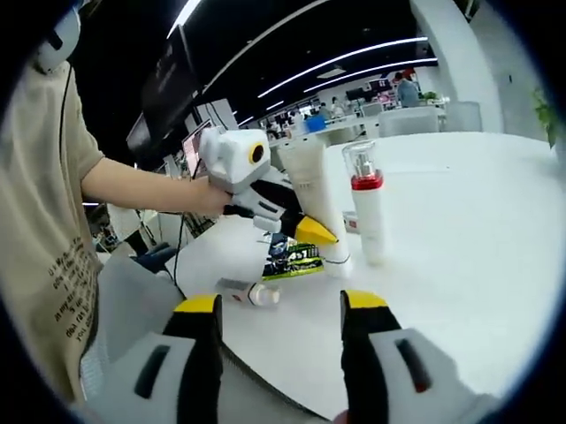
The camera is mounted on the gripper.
Pick the nearer of the red collar at column 367, row 181 and the small white bottle at column 248, row 292. Use a full sentence. Answer: Of the small white bottle at column 248, row 292 and the red collar at column 367, row 181, the one nearer the lens is the red collar.
Under 80 millimeters from the camera, the surface at column 233, row 349? Answer: No
Give me the depth of the green-and-black sachet at column 293, row 260. Use a full sentence. Answer: The z-distance from the camera to the green-and-black sachet at column 293, row 260 is 315 millimeters.
The surface at column 225, row 101 nearer to the lens than the surface at column 177, row 111? Answer: No
From the camera's point of view, is the surface at column 345, row 277 or the surface at column 253, row 156 farther away? Use a full sentence. Answer: In terms of distance to the camera, between the surface at column 253, row 156 and the surface at column 345, row 277 the larger belongs to the surface at column 345, row 277.
Tell me the distance between the camera and the surface at column 404, row 278. Use a full sentence. Answer: The distance from the camera to the surface at column 404, row 278 is 190 millimeters.
